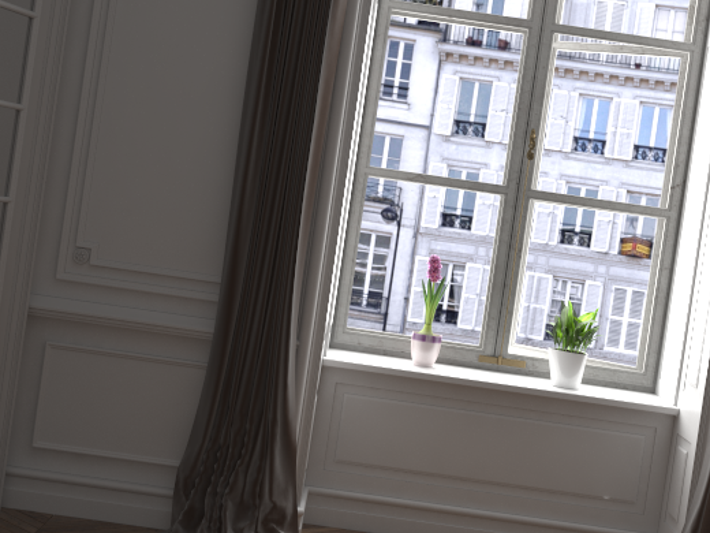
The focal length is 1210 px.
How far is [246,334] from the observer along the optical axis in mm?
4549

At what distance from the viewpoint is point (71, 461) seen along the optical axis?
4682mm

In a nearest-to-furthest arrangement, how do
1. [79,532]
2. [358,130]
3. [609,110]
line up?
[79,532] < [358,130] < [609,110]

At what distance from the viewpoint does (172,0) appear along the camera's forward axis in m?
4.59

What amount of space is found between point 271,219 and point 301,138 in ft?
1.06

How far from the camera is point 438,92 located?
26.6 ft

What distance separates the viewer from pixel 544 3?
17.1 feet

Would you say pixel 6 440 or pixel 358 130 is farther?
pixel 358 130

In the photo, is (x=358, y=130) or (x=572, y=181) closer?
(x=358, y=130)

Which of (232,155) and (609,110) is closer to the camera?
(232,155)

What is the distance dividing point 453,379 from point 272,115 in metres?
1.32

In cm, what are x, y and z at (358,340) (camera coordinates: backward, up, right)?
(-530, -32, 2)

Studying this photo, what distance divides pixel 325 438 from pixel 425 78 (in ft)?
12.2

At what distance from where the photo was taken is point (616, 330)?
26.6 feet

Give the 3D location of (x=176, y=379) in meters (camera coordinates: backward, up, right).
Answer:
(-4.65, -0.43, -0.68)

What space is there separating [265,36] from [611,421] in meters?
2.11

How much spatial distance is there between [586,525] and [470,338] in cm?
325

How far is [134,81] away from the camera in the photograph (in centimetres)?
460

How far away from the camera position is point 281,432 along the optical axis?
455cm

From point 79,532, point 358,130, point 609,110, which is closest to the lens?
point 79,532

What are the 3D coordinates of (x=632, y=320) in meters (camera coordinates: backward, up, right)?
(-8.08, -0.36, 1.87)

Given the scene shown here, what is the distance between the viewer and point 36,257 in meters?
4.64

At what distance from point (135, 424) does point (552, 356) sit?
5.71ft
